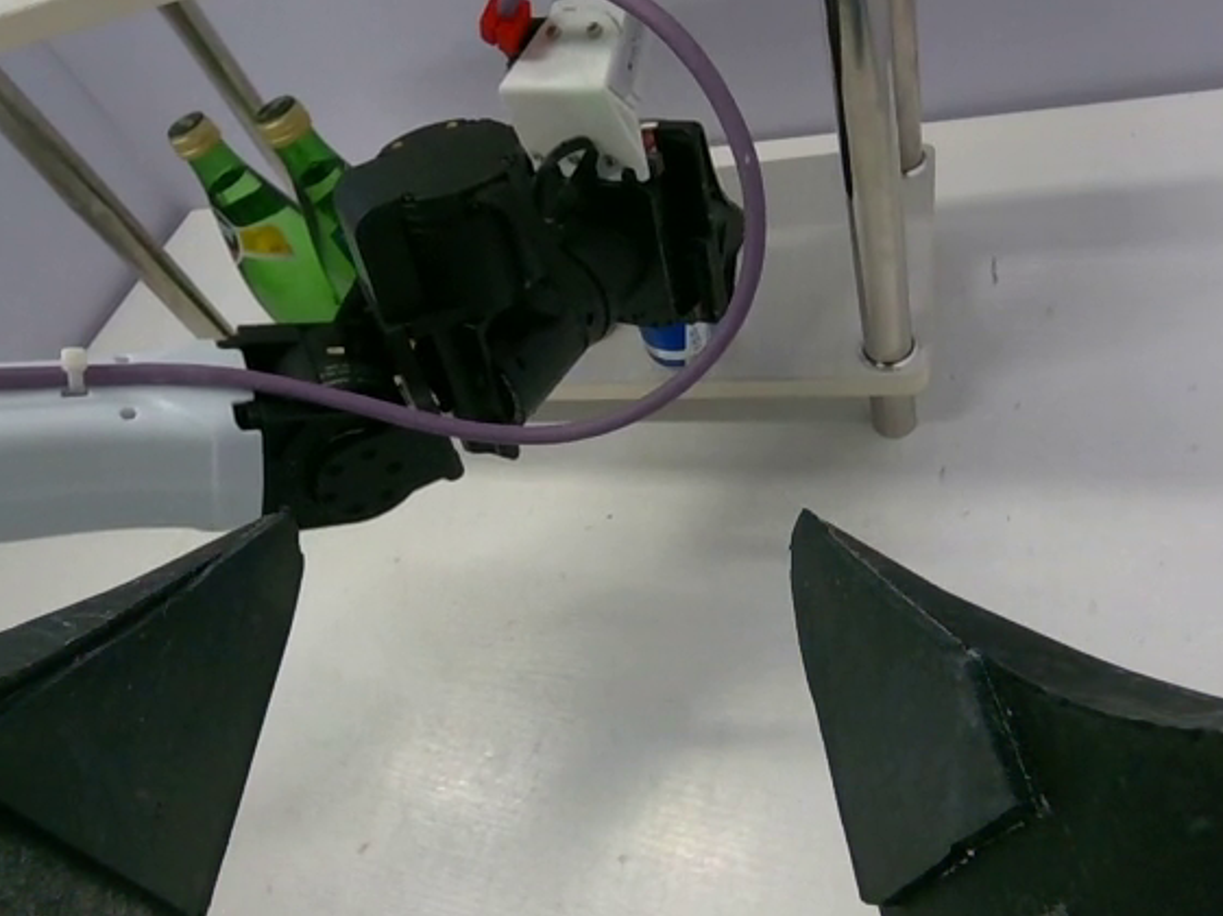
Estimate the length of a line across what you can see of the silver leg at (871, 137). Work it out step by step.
True size ≈ 2.2 cm
Edge pixels: (842, 140), (896, 136)
Size in the image = sqrt((896 - 842)^2 + (140 - 136)^2) = 54 px
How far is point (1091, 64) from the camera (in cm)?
59.8
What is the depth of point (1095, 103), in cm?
61.1
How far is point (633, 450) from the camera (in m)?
0.563
